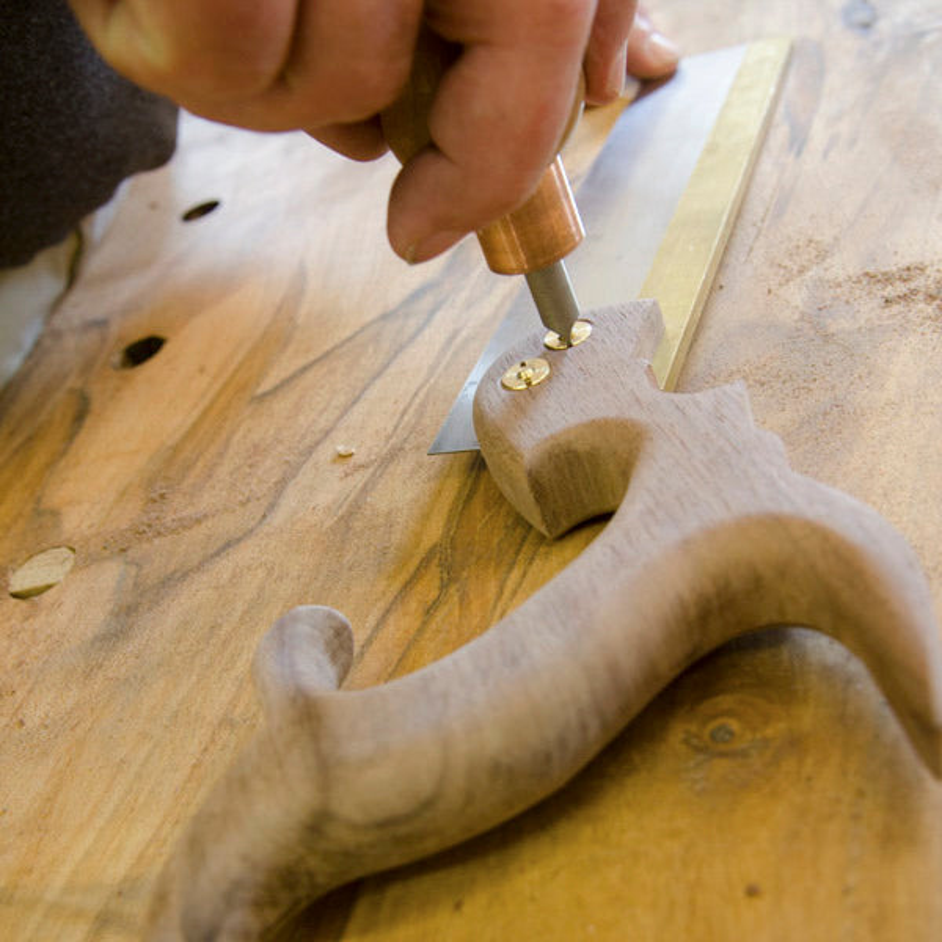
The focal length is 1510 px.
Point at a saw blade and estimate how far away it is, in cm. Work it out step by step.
Location: (655, 206)
Edge pixels: (457, 451), (777, 40)
Apparent size = √((777 − 457)² + (451 − 40)²) = 521 px
True size ≈ 15.2 cm
Distance from the camera = focal length × true size / apparent size = 1510 × 15.2 / 521 = 44.1 cm
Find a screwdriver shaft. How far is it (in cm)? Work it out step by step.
Location: (554, 299)
Edge pixels: (545, 267), (569, 341)
Apparent size = √((569 − 545)² + (341 − 267)²) = 78 px
True size ≈ 1.8 cm
Distance from the camera = focal length × true size / apparent size = 1510 × 1.8 / 78 = 34.8 cm
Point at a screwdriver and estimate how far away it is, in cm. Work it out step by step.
Location: (520, 228)
Edge pixels: (413, 62), (576, 319)
Apparent size = √((576 − 413)² + (319 − 62)²) = 304 px
True size ≈ 6.8 cm
Distance from the camera = focal length × true size / apparent size = 1510 × 6.8 / 304 = 33.8 cm
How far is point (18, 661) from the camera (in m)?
0.361
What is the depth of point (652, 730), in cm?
28.8
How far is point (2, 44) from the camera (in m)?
0.451
